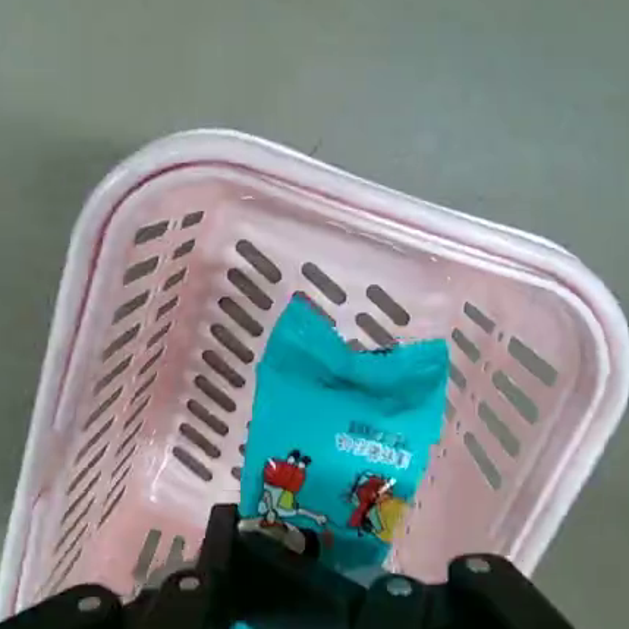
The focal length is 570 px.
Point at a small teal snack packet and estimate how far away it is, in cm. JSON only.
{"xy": [348, 430], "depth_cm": 13.7}
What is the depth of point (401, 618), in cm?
9.6
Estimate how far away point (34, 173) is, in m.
0.33
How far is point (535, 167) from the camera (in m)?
0.32
